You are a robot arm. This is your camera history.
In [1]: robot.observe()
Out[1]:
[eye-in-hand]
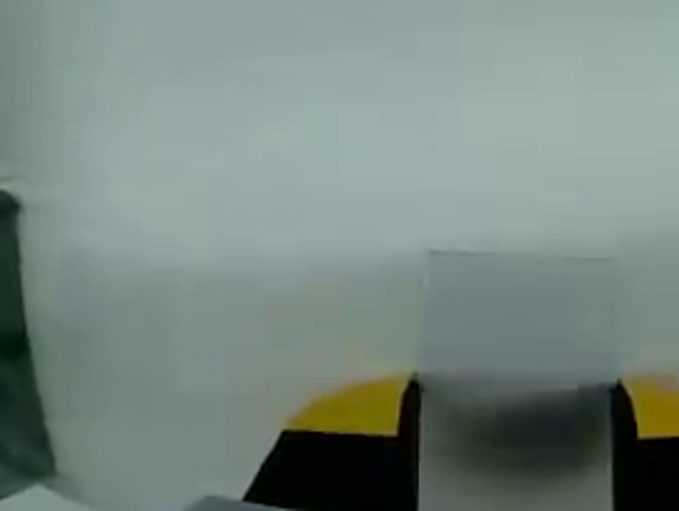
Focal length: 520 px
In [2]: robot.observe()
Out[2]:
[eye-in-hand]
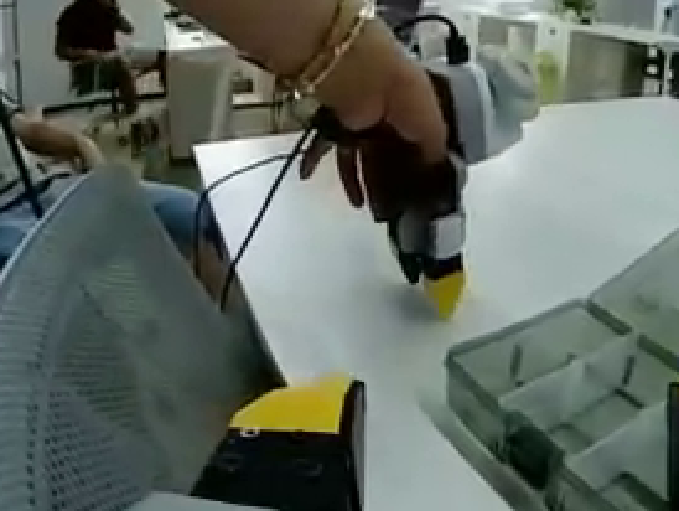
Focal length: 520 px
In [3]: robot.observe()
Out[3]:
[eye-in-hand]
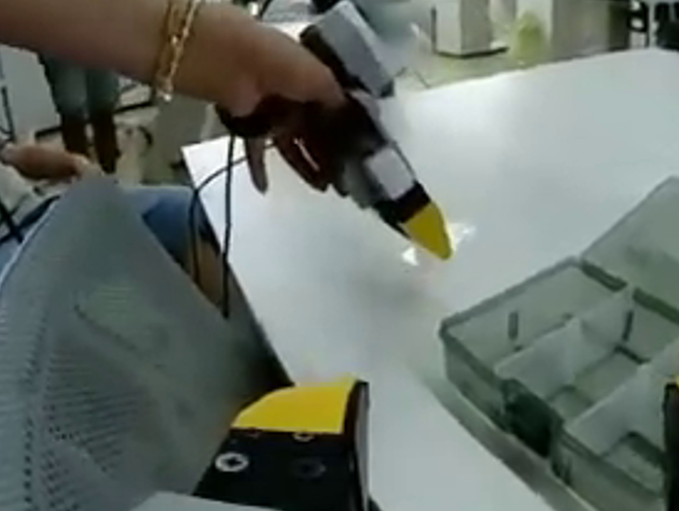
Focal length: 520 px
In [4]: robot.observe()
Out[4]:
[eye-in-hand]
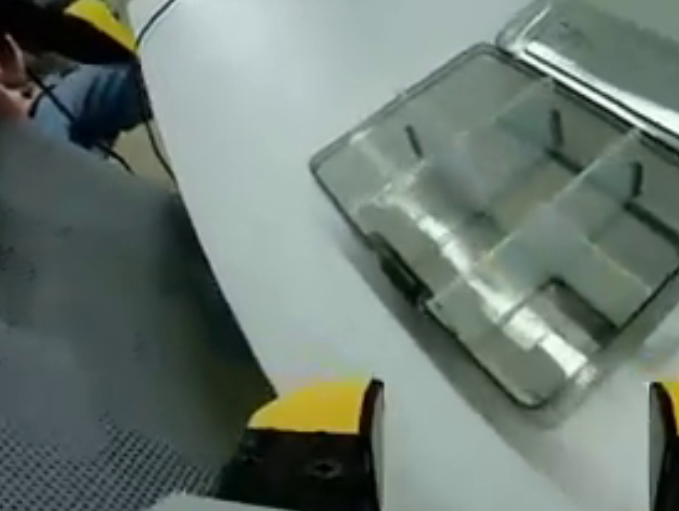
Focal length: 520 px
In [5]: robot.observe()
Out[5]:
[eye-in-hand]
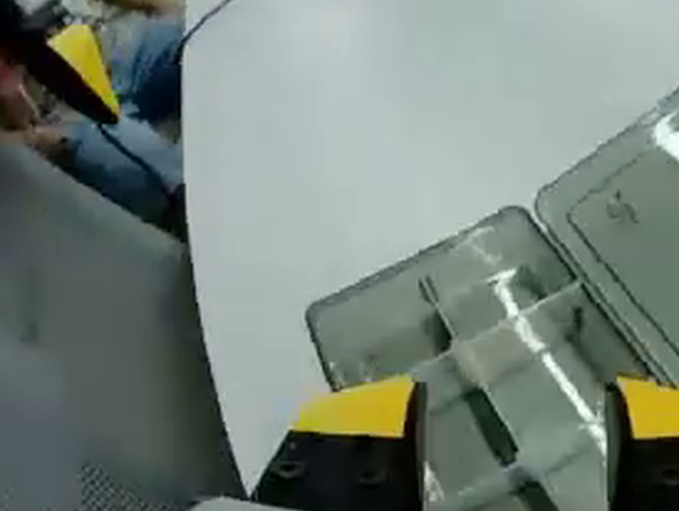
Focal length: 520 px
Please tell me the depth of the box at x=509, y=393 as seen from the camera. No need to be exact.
24 cm
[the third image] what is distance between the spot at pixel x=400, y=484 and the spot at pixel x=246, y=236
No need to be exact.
33 cm
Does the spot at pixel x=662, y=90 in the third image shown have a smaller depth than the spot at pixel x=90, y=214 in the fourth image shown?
no
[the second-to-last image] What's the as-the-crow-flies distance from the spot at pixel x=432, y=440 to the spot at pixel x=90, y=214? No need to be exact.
24 cm
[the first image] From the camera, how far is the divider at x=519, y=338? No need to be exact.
12 cm
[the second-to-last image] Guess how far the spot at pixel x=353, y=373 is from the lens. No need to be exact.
24 cm
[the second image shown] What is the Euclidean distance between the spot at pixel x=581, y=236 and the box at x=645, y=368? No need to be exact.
26 cm
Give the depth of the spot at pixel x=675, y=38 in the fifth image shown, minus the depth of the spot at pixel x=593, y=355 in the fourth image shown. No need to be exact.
17 cm
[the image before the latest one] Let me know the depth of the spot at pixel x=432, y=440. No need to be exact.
21 cm
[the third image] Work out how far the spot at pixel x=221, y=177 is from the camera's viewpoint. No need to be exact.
69 cm
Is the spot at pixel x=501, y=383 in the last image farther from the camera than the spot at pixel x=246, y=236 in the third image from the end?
no
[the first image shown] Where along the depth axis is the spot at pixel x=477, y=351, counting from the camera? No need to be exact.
13 cm
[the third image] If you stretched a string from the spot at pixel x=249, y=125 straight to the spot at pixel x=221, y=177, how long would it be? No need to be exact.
36 cm
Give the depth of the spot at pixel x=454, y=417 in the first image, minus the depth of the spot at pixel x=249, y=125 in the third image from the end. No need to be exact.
-21 cm
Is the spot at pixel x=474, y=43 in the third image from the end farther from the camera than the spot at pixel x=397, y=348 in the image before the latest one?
yes
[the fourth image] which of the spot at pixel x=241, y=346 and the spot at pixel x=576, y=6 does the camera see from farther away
the spot at pixel x=241, y=346
